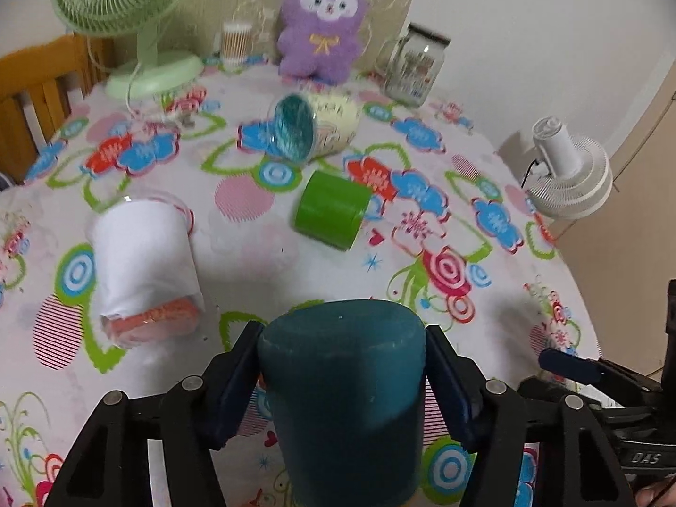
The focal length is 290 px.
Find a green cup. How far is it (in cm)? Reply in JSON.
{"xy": [331, 216], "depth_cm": 20.5}
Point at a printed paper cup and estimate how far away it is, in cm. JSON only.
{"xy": [315, 132], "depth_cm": 24.6}
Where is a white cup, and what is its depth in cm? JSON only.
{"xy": [144, 267], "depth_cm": 12.2}
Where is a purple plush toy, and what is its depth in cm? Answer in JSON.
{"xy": [323, 24], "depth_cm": 34.5}
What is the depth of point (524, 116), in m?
0.659
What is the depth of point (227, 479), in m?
0.122
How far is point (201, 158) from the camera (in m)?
0.258
